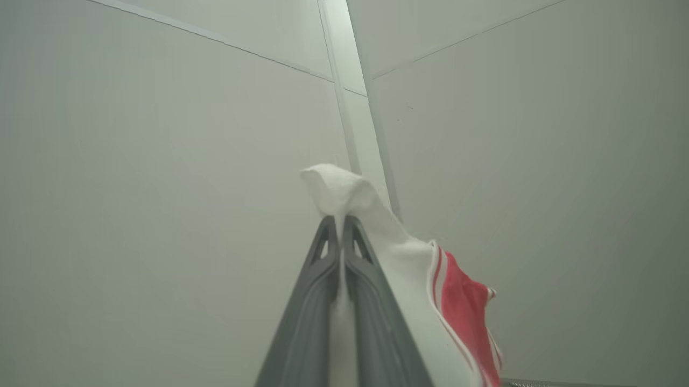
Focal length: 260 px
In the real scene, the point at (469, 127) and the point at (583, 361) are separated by 59.5 cm, point to point.
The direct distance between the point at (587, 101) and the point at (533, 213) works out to 26.2 cm.
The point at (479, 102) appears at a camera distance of 63.9 cm.
